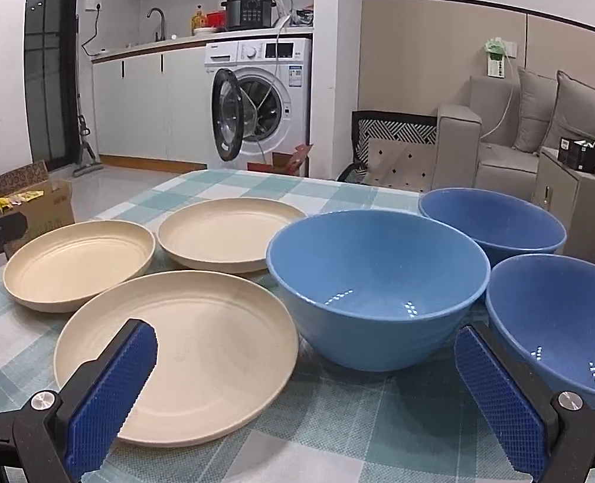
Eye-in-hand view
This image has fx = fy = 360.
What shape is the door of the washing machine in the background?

Round

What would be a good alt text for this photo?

Three cream plates and three blue bowls sit on a checked tablecloth in front of a robot gripper.

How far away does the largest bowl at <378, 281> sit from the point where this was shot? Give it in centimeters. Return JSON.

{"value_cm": 33.5}

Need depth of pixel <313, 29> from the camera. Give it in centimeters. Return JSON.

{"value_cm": 158.3}

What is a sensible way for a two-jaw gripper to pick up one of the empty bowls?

Pinch its rim gently

